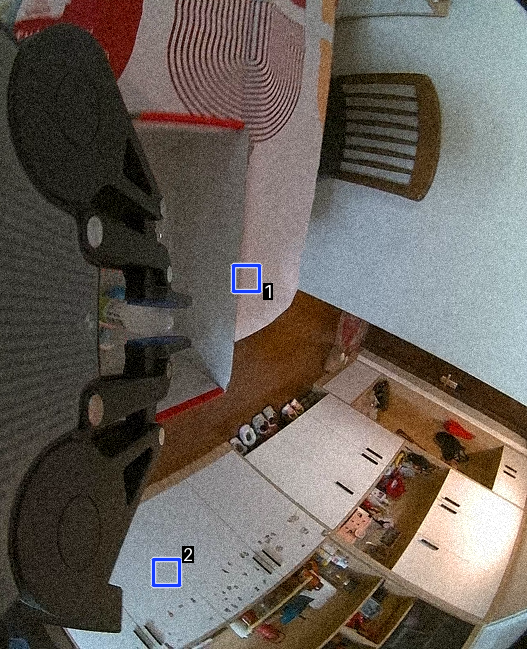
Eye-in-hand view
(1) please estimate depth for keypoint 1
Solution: The camera is separated from keypoint 1 by 0.439 m.
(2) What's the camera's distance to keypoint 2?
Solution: The camera is separated from keypoint 2 by 1.172 m.
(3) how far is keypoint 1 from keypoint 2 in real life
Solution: Between keypoint 2 and keypoint 1, the distance is 1.671 m.
